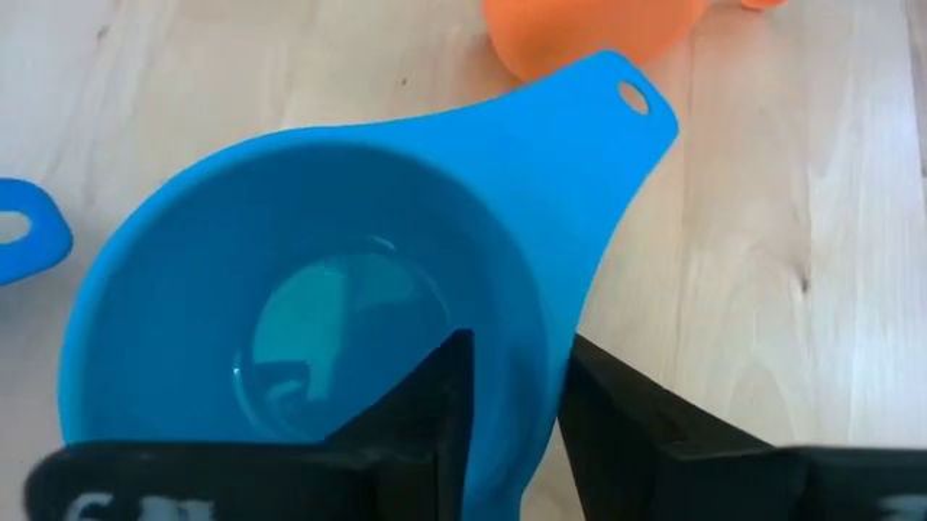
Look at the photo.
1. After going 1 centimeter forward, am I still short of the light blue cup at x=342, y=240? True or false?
True.
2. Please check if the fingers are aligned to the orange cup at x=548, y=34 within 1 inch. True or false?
False.
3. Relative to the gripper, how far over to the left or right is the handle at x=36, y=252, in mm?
119 millimeters left.
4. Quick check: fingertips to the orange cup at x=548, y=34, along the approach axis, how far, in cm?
5.8 centimeters.
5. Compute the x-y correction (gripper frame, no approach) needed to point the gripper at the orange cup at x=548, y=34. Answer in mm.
14 millimeters right, 73 millimeters up.
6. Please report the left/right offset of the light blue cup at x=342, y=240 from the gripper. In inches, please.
1.8 inches left.
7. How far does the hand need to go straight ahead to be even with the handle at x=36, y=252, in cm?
1.4 centimeters.
